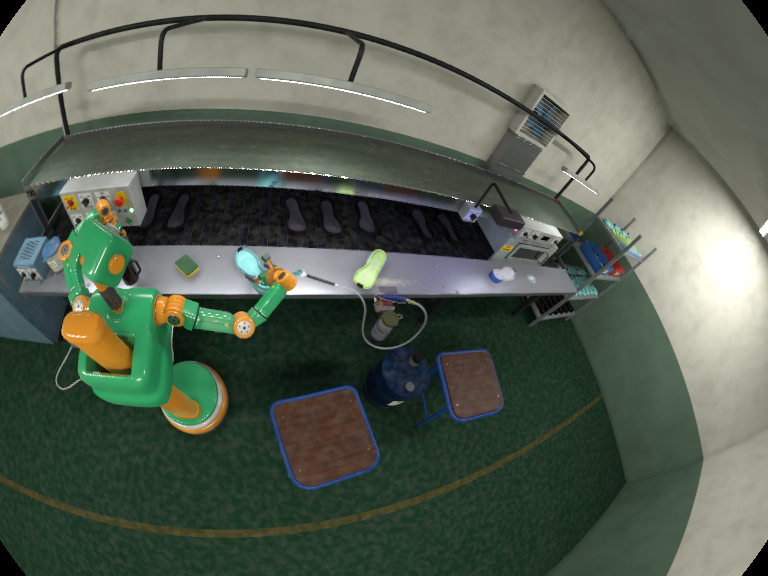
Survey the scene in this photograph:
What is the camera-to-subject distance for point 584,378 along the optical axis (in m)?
2.55

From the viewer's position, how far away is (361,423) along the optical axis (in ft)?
3.77

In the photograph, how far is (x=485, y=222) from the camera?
66.66 inches

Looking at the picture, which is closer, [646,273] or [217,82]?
[217,82]

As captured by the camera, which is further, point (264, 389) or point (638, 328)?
point (638, 328)

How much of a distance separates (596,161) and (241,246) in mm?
3004

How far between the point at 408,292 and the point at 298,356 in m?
0.87

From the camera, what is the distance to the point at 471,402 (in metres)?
1.40

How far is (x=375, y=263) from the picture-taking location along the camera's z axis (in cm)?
127.7

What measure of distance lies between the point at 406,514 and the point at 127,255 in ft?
6.04

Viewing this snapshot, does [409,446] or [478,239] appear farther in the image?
[478,239]

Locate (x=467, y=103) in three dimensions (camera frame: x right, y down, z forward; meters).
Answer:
(0.516, -1.139, 1.393)

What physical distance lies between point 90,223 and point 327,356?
1.53 meters

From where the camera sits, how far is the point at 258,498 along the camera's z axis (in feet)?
3.58

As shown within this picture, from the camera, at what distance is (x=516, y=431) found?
188.2 cm

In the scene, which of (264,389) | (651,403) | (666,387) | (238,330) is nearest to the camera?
(238,330)

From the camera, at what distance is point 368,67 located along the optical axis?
3.669 feet

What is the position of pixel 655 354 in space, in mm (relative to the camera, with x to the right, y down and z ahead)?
(2994, 733, 1937)

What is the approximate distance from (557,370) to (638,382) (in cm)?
116.0

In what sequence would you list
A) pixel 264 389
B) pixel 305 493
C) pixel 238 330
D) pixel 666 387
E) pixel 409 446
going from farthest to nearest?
pixel 666 387, pixel 409 446, pixel 264 389, pixel 305 493, pixel 238 330

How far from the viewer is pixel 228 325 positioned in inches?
28.99

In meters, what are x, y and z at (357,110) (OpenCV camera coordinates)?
(-0.149, -0.998, 1.332)

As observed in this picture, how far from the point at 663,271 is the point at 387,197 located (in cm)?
308.9
